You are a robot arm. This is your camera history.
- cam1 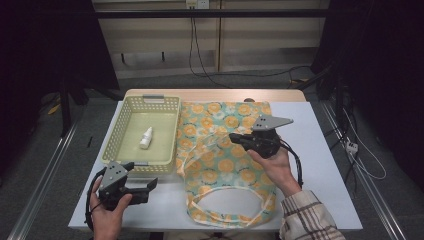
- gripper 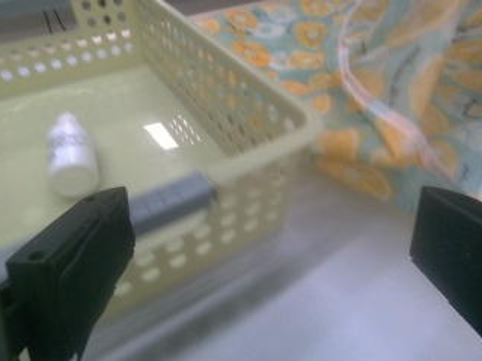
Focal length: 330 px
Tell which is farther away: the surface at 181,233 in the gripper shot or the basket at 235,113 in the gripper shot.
The basket at 235,113 in the gripper shot is further away.
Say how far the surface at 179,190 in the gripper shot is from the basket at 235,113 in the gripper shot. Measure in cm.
Roughly 11.1 cm in a straight line.
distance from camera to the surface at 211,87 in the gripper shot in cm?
It's roughly 23.8 cm from the lens.
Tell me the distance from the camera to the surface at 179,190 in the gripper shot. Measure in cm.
12.2 cm or so.
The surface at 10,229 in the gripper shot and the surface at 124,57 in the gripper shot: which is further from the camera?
I think the surface at 124,57 in the gripper shot.
